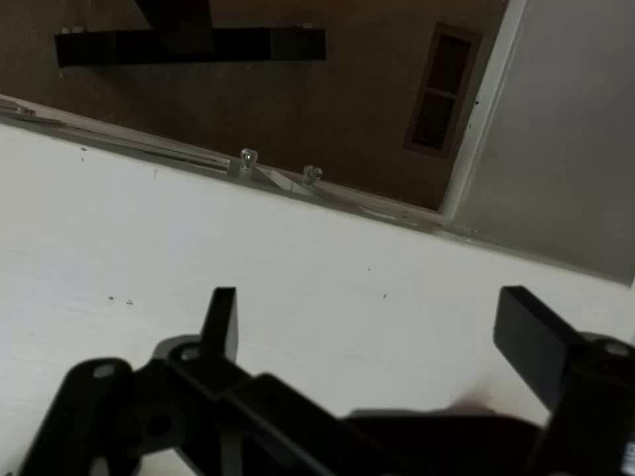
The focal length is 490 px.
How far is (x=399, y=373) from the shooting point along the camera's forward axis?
277 millimetres

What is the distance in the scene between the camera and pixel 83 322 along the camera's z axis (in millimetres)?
240

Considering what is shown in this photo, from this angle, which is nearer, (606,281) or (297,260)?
(297,260)

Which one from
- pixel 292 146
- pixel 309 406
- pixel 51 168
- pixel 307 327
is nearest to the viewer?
pixel 309 406

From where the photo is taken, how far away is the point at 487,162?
131.1 cm

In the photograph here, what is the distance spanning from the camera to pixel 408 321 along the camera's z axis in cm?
27.1

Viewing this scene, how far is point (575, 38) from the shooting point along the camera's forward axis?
3.621 ft

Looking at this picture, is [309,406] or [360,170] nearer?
[309,406]

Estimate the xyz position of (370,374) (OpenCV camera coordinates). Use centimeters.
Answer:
(2.9, 7.6, 27.4)

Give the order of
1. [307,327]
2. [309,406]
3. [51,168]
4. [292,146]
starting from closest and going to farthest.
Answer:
[309,406]
[51,168]
[307,327]
[292,146]

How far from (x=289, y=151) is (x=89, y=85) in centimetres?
54.4

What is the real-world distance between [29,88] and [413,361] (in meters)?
1.276

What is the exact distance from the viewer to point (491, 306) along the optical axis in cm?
27.7

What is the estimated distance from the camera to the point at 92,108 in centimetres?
121.8

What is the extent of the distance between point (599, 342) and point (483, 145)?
131.0 centimetres

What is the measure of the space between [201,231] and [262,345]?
0.230ft

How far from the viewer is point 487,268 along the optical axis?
27.2cm

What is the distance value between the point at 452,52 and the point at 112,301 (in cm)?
133.5

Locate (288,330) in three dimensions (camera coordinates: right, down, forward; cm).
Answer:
(-1.6, 5.0, 26.0)

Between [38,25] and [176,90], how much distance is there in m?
0.360

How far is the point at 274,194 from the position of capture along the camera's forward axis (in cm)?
24.5

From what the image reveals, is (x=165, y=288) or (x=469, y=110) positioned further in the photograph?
(x=469, y=110)

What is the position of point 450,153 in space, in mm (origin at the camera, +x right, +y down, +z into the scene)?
(378, -244, 1433)
